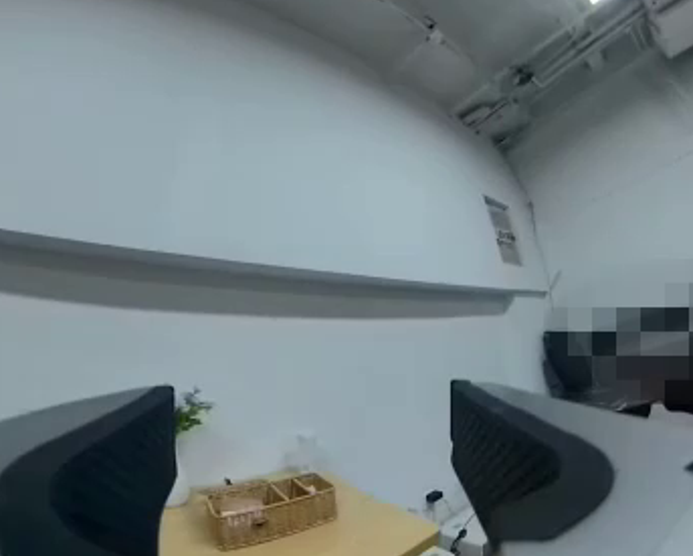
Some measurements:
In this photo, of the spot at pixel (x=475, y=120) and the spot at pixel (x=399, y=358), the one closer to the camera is the spot at pixel (x=399, y=358).
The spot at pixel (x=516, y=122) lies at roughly 2.7 metres from the camera.
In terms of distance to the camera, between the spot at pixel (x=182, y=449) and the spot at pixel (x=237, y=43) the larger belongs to the spot at pixel (x=237, y=43).
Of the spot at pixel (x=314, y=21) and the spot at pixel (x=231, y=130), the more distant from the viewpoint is the spot at pixel (x=314, y=21).
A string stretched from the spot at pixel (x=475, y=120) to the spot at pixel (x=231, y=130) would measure 2.4 metres.
